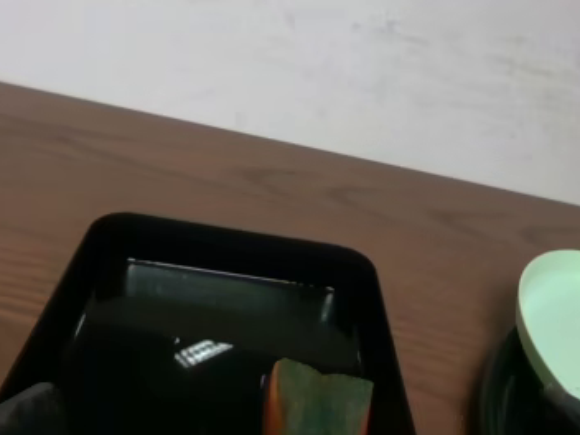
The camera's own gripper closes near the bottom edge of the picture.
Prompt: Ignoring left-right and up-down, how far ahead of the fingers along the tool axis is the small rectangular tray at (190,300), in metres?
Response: 0.222 metres

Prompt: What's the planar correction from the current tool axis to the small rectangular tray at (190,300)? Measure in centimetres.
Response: 7.1 centimetres left, then 12.6 centimetres down

